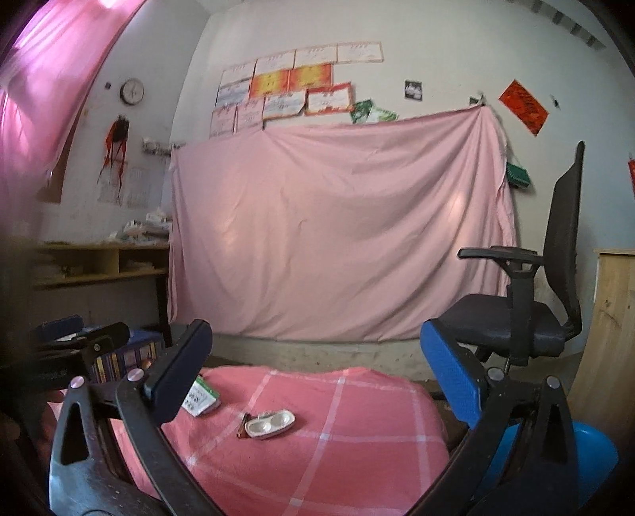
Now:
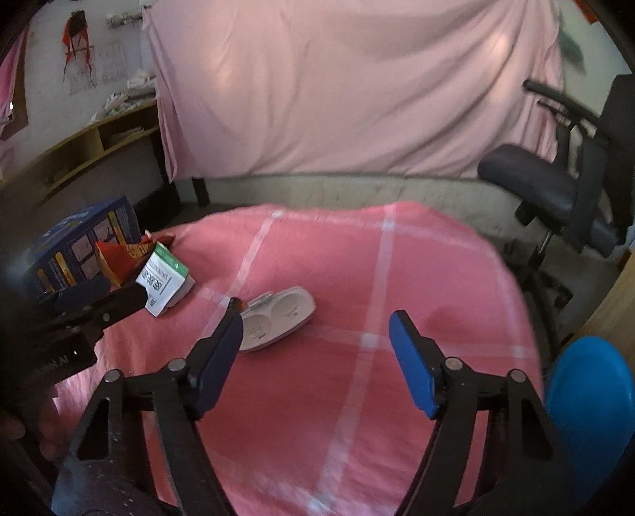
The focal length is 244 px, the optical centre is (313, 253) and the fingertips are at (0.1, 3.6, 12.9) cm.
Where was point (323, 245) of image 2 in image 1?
[301, 391]
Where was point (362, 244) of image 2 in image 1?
[324, 391]
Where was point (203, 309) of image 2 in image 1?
[226, 417]
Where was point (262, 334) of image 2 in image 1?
[262, 431]
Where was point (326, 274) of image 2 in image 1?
[302, 405]
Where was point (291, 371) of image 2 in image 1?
[279, 448]
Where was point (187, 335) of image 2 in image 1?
[216, 428]
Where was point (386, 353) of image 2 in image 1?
[334, 442]
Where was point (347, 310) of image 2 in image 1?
[313, 422]
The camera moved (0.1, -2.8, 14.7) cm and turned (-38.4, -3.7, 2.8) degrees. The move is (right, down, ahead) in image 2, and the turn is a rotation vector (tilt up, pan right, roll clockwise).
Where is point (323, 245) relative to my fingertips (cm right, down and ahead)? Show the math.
Same point in image 1: (301, 391)
Lens distortion: too large to triangulate
Depth by eye ≈ 19.5 cm
Right of the camera = (x - centre x) * depth / focal length = (323 - 313) * 19.5 / 244 = 0.8 cm
Down from the camera = (y - centre y) * depth / focal length = (245 - 253) * 19.5 / 244 = -0.6 cm
From the fingertips = (right, down, depth) - fingertips = (0.8, -0.6, 19.5) - (0.1, 3.6, 12.9) = (0.7, -4.2, 6.6) cm
Would the fingertips close on that exact spot? no
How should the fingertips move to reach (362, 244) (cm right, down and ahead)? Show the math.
Same point in image 1: (324, 391)
Lens distortion: too large to triangulate
Depth by eye ≈ 18.9 cm
Right of the camera = (x - centre x) * depth / focal length = (362 - 313) * 18.9 / 244 = 3.8 cm
Down from the camera = (y - centre y) * depth / focal length = (244 - 253) * 18.9 / 244 = -0.7 cm
From the fingertips = (right, down, depth) - fingertips = (3.8, -0.7, 18.9) - (0.1, 3.6, 12.9) = (3.7, -4.3, 6.0) cm
Would the fingertips close on that exact spot? no
